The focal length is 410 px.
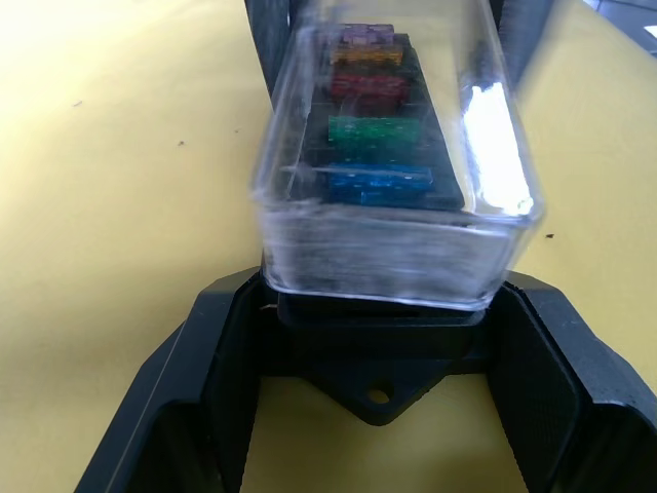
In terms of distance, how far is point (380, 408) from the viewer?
7.7 centimetres

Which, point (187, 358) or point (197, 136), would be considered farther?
point (197, 136)

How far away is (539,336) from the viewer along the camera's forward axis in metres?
0.065

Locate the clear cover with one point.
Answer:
(394,145)

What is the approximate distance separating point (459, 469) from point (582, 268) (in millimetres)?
63

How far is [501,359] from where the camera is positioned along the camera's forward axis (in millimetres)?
77

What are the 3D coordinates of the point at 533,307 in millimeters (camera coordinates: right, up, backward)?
(35, -11, -69)

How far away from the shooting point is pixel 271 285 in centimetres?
7.2

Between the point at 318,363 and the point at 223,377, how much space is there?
0.073 ft

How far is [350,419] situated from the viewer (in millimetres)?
87

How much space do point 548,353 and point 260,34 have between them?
0.280 ft

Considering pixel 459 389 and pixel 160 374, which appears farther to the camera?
pixel 459 389

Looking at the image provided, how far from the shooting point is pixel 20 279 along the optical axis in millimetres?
113

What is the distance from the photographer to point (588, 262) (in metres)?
0.109

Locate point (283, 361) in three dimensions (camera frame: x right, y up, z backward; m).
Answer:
(-0.009, -0.023, -0.082)

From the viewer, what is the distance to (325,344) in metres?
0.077

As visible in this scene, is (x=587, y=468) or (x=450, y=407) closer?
(x=587, y=468)

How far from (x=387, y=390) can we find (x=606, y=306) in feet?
0.208
